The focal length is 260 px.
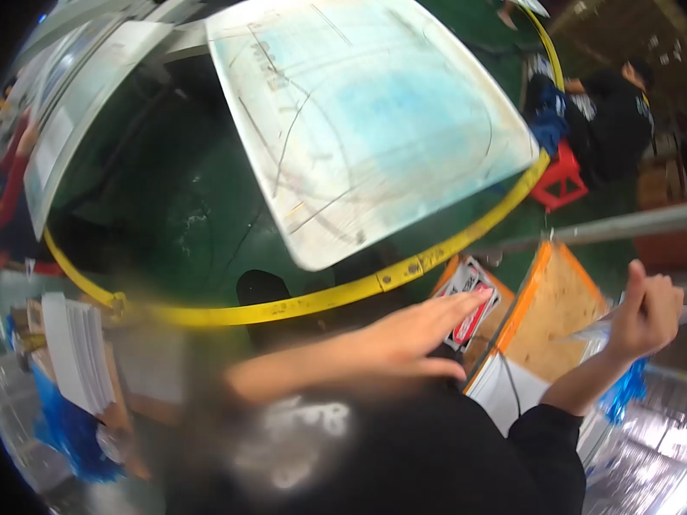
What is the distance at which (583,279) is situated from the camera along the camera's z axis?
0.541 m

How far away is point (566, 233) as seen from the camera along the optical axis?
1.584 ft

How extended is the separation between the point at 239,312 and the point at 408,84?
0.622 metres

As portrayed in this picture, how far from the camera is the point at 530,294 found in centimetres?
53.1

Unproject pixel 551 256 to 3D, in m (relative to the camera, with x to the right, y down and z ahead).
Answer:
(0.543, -0.007, 0.534)

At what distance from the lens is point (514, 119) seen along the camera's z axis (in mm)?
456

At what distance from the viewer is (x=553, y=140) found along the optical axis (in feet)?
1.976

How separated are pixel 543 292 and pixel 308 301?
23.14 inches

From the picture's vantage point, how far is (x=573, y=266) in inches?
21.08

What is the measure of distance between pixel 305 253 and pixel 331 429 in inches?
10.96

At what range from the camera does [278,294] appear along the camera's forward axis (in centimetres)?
89.4

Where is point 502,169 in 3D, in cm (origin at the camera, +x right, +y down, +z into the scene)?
(32.1, -18.5, 44.7)

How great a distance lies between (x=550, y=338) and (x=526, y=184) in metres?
0.448

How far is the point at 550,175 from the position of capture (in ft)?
3.419

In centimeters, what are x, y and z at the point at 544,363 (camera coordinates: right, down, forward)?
(55.0, 29.6, 52.8)

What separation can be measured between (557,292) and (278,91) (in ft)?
2.730

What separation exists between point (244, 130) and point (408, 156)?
314 mm

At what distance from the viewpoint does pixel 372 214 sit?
43.3 centimetres
